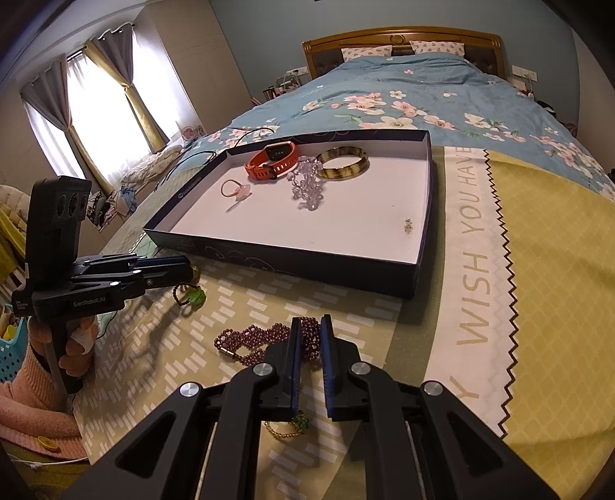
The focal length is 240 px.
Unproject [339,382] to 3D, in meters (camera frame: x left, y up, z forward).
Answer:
(-0.010, -0.039, 0.073)

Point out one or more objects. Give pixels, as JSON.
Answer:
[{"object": "purple bead bracelet", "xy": [261, 340]}]

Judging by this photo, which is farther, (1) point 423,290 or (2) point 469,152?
(2) point 469,152

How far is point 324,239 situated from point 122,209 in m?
2.15

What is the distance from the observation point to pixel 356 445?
8.7 cm

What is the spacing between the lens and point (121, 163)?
1.66 meters

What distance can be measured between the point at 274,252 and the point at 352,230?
0.07 metres

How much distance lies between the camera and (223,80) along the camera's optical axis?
6.341 feet

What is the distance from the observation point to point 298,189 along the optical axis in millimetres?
223

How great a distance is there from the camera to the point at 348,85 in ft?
2.49

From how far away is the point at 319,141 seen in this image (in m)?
0.26

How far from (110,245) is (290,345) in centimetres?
46.7

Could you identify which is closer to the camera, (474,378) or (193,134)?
(474,378)

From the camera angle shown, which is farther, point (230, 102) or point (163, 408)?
point (230, 102)

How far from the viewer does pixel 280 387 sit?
7.4cm

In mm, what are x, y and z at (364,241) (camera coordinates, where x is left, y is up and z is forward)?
(-40, 18, 166)

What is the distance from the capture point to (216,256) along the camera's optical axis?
19.4cm

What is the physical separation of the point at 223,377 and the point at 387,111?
2.147 ft
